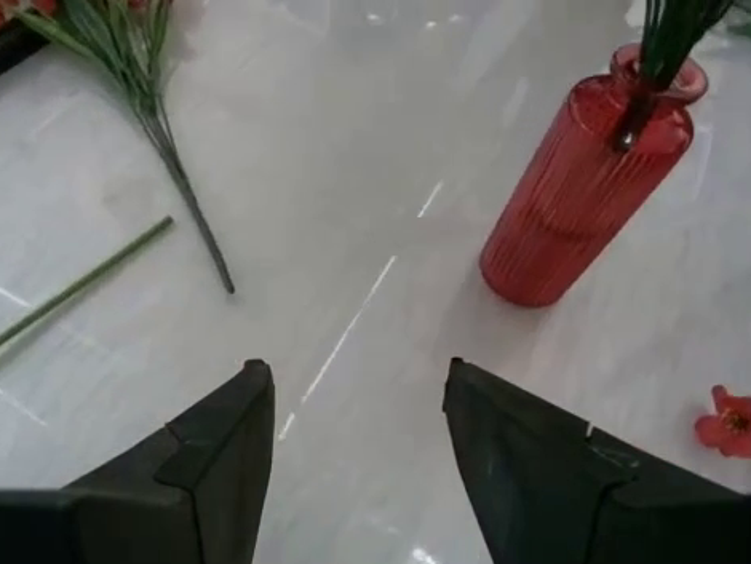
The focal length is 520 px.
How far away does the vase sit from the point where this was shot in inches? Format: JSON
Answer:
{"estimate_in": 8.3}
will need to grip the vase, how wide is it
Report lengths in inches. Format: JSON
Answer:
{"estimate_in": 2.0}
